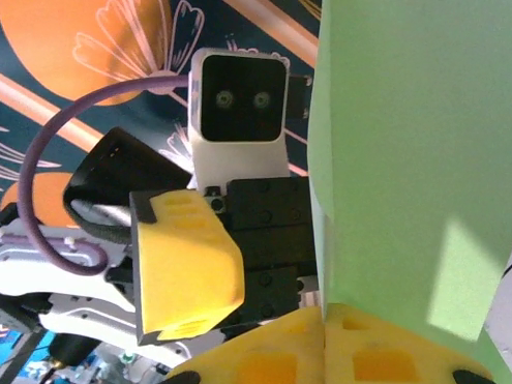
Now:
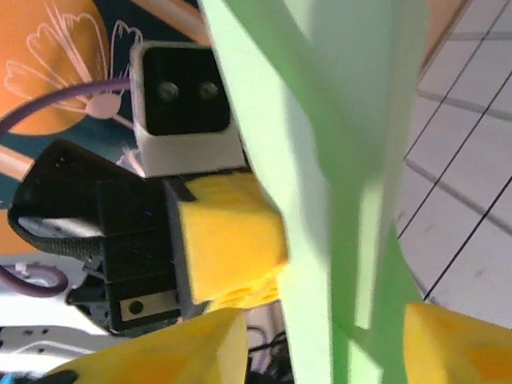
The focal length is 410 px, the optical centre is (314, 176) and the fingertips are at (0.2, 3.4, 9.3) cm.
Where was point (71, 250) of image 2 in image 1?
[116, 237]
